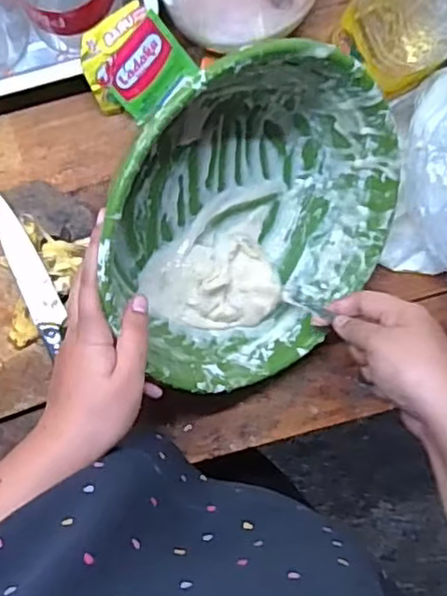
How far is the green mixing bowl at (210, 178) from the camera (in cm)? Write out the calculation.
Opposite edges: (248, 47), (248, 386)
Real size ≈ 25.5 cm
Size in the image = 386 - 47 = 339 px
Focal length ≈ 660 px
Depth = focal length × real size / size in the image = 660 × 25.5 / 339 = 49.6 cm
